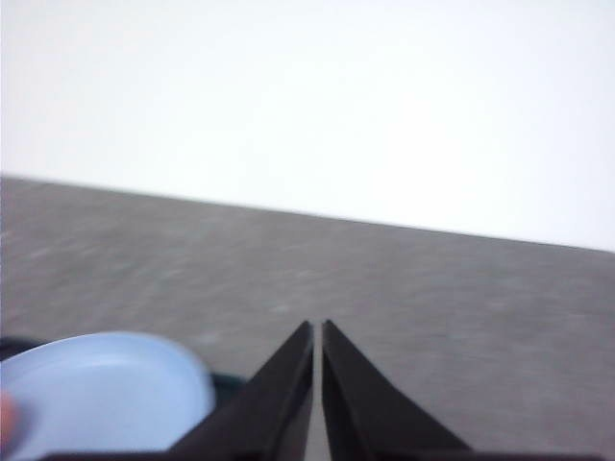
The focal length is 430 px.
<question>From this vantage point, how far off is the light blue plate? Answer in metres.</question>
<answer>0.373 metres</answer>
